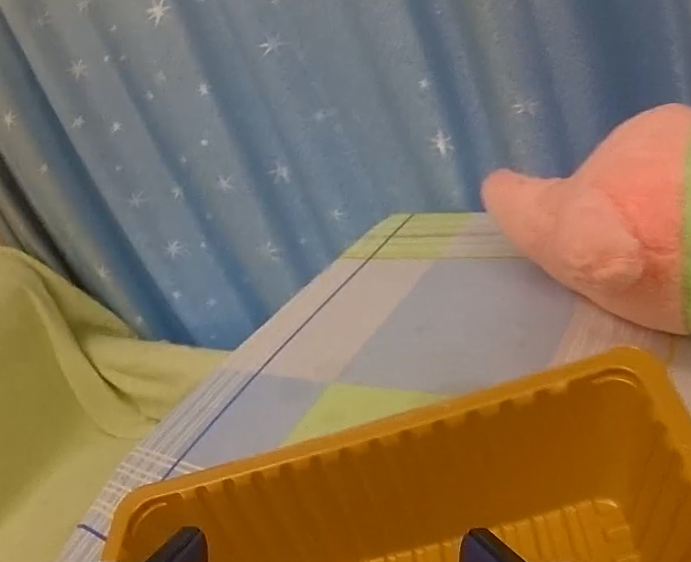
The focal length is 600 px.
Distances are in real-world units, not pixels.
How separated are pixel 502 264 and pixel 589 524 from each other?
0.282 meters

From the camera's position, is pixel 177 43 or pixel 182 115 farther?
pixel 182 115

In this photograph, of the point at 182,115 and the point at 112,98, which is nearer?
the point at 182,115

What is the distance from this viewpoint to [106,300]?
1234mm

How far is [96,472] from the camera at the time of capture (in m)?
1.086

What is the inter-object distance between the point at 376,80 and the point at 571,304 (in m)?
0.348

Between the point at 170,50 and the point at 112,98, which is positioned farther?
the point at 112,98

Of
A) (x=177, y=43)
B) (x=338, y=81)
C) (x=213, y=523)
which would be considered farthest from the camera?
(x=177, y=43)

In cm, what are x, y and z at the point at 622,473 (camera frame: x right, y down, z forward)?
(12.6, 8.2, 24.6)

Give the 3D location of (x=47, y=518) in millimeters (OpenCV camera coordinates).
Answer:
(-579, 436, 1015)

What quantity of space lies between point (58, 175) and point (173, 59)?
0.480 meters

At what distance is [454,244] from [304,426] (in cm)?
24.8

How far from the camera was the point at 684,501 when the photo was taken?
7.40 inches

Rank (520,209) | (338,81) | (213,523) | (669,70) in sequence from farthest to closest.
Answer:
(338,81)
(669,70)
(520,209)
(213,523)

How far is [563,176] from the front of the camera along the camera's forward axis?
23.39 inches

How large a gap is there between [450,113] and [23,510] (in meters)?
1.072

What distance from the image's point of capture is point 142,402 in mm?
1120

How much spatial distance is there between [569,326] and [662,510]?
198 millimetres

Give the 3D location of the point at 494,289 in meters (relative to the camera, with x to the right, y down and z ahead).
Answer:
(0.116, 0.005, 0.471)

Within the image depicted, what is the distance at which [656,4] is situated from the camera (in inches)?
19.93

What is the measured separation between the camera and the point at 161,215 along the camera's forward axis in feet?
3.428

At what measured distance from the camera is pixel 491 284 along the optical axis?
1.571 ft

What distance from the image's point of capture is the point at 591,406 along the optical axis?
24.8 cm
